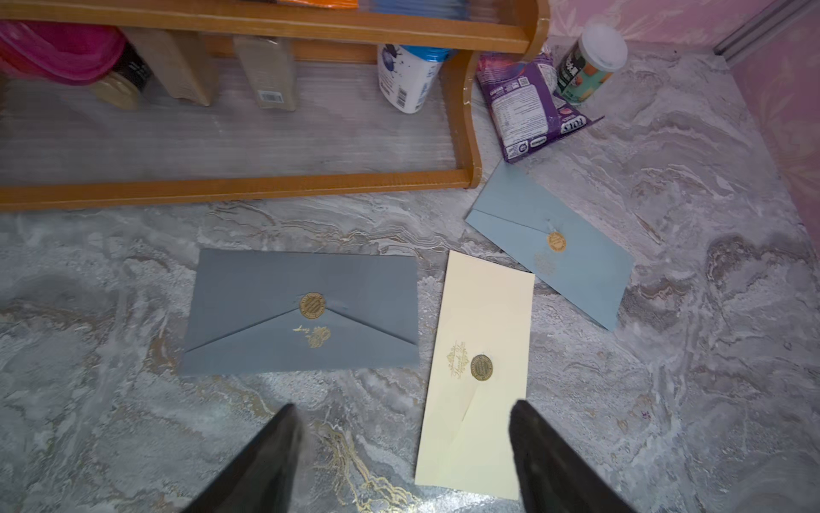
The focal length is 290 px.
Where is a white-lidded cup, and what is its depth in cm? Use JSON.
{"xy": [590, 63], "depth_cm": 37.8}
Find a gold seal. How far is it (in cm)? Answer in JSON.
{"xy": [481, 367], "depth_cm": 31.1}
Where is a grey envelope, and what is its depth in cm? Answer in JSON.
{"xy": [301, 310], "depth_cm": 28.8}
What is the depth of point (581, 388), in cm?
32.8
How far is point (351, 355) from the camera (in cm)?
28.6
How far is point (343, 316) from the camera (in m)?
0.29
